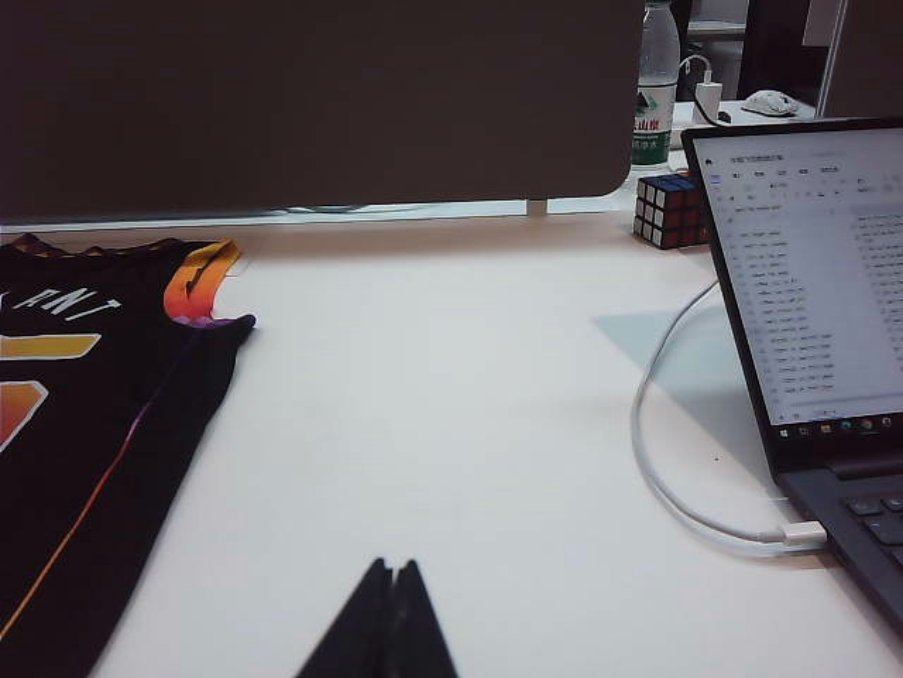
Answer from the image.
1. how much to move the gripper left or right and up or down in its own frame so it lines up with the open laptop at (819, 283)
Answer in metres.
right: 0.210, then down: 0.086
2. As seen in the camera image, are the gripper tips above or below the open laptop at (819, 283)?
below
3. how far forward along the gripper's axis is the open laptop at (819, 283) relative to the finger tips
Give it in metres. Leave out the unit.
0.275
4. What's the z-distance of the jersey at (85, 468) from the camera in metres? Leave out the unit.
0.352
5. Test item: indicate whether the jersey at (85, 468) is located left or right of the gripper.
left
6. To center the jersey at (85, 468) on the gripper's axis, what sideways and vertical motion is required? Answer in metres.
left: 0.200, then down: 0.164
